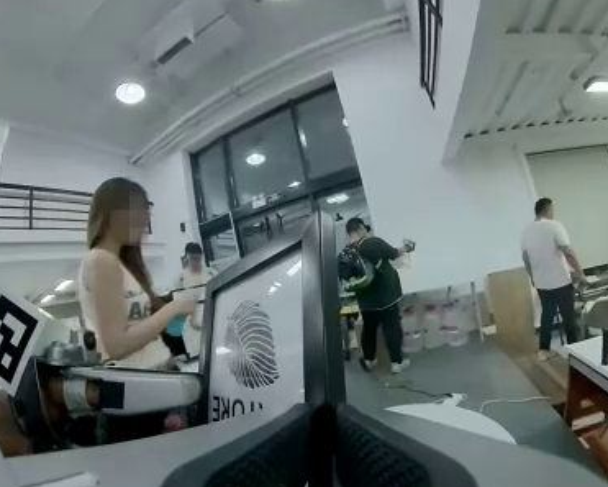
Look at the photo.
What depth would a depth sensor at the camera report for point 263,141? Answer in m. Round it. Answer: 4.8 m
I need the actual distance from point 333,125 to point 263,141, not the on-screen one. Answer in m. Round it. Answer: 1.4 m
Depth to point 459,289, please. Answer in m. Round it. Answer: 2.7 m
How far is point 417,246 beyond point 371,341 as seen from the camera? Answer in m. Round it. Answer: 0.8 m
